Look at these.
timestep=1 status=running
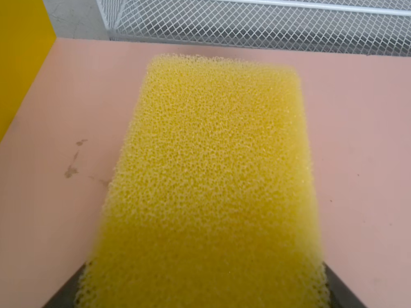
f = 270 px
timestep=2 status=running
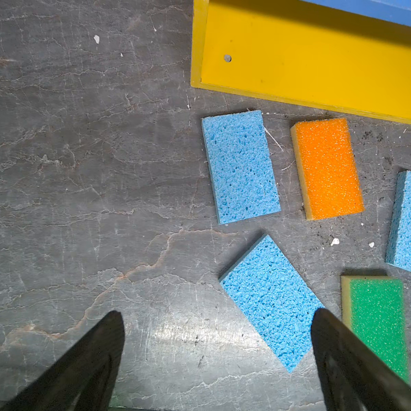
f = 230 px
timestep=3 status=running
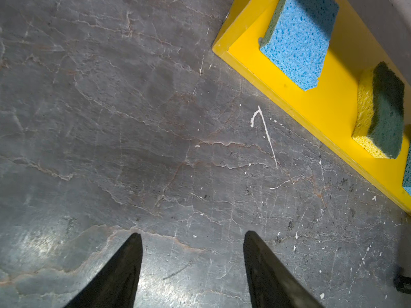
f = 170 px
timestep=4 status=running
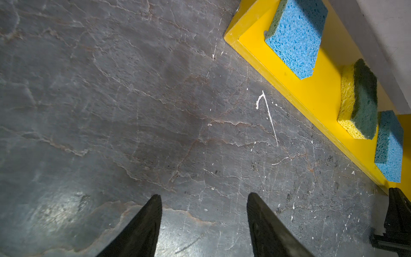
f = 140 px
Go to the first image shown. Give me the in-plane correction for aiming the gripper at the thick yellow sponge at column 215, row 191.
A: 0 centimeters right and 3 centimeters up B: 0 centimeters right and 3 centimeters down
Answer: A
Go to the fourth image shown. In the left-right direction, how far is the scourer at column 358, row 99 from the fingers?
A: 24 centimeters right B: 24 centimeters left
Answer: A
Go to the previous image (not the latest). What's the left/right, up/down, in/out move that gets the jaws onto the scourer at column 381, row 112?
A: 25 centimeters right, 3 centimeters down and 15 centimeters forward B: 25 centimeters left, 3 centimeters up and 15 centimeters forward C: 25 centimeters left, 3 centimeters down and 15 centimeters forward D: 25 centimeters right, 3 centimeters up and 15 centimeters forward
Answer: D
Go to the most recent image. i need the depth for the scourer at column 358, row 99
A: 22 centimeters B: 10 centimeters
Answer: A
